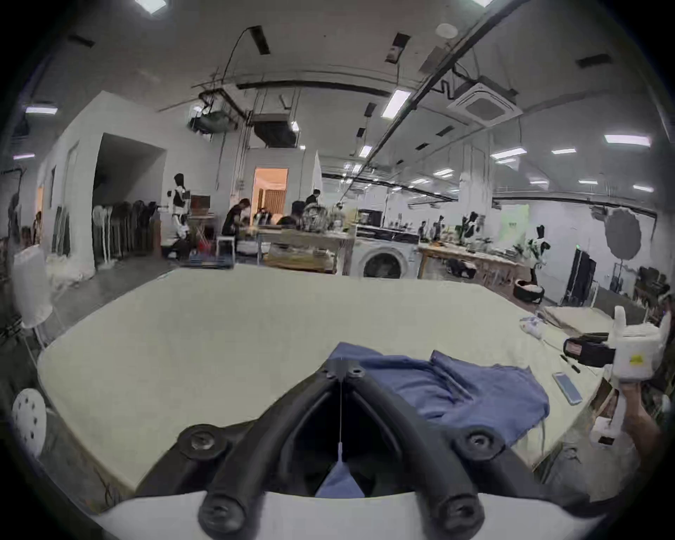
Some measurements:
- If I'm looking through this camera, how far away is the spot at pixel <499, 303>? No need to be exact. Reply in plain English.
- I'd estimate 0.95 metres.
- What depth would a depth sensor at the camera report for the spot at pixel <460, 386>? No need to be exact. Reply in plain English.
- About 0.37 metres.
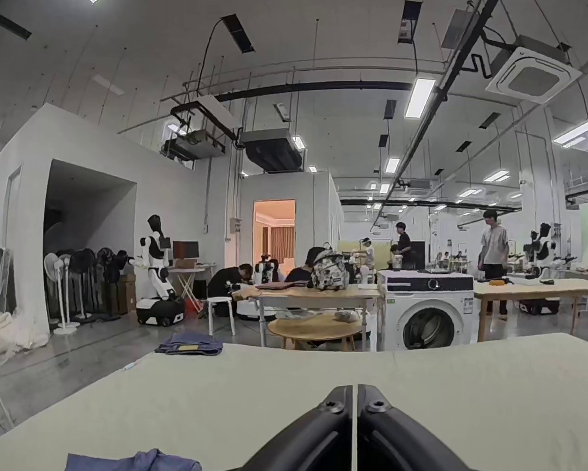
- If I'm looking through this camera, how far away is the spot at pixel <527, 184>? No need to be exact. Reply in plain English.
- I'd estimate 4.96 metres.
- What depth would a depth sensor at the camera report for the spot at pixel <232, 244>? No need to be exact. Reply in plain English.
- About 6.58 metres.
